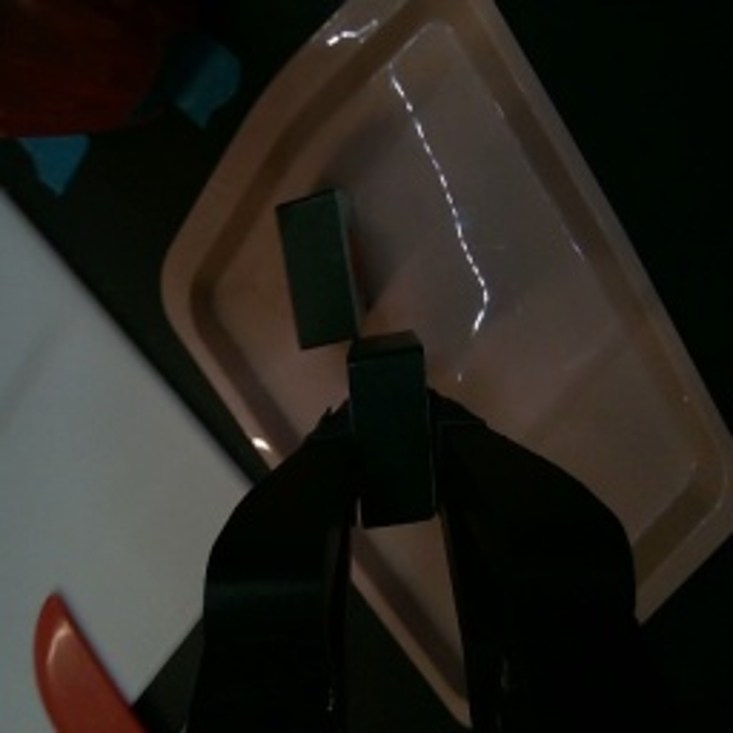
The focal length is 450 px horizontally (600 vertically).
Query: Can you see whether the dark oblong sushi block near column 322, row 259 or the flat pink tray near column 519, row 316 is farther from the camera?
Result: The flat pink tray
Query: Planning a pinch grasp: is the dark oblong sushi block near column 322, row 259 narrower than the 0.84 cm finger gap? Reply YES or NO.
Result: NO
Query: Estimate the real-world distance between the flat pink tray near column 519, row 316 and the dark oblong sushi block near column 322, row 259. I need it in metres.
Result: Approx. 0.086 m
